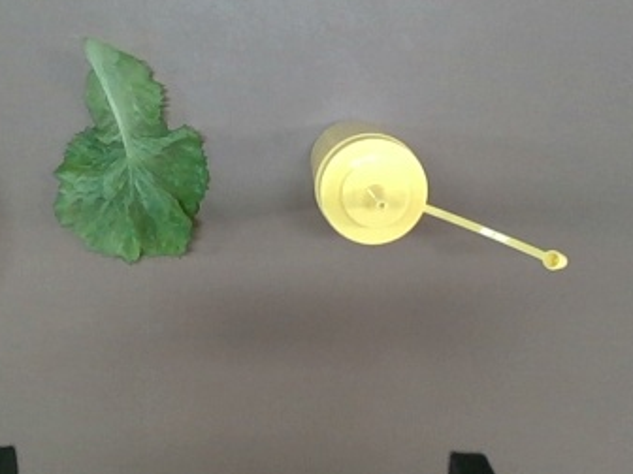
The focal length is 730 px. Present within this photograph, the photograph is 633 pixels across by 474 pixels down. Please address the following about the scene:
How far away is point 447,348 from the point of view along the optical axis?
1.981 ft

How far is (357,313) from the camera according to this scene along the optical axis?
596 millimetres

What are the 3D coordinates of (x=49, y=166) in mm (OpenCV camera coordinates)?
(-212, -56, 568)

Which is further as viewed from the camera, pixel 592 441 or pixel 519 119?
pixel 592 441

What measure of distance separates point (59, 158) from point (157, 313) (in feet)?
0.481

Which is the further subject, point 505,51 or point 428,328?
point 428,328

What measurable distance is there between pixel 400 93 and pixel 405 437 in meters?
0.284

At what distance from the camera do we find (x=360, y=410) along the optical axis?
0.613 meters

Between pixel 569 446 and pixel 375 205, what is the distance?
339 millimetres

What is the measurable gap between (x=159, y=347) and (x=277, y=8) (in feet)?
0.944

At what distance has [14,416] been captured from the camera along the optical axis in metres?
0.609

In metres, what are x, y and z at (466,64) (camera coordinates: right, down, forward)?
(0.115, -0.133, 0.559)

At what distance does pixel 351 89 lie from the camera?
0.561 metres

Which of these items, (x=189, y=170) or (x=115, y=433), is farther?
(x=115, y=433)

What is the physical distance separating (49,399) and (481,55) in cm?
44.7

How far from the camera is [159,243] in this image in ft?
1.877

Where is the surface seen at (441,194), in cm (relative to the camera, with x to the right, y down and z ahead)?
(9.8, -3.4, 57.9)

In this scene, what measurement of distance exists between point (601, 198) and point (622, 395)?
16.8 centimetres

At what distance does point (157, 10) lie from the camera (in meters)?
0.546

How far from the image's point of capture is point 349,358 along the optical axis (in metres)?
0.604

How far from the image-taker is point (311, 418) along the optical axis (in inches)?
24.16
